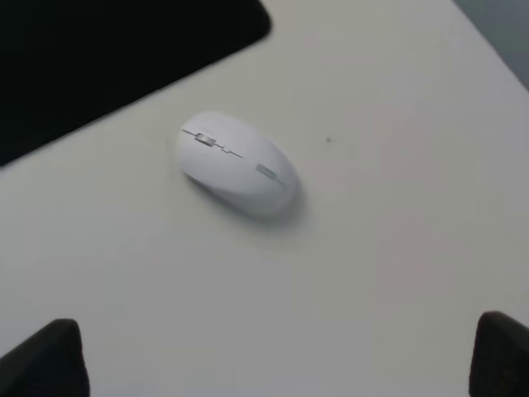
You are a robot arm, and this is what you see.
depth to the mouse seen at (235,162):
40 cm.
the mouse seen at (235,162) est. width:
7 cm.
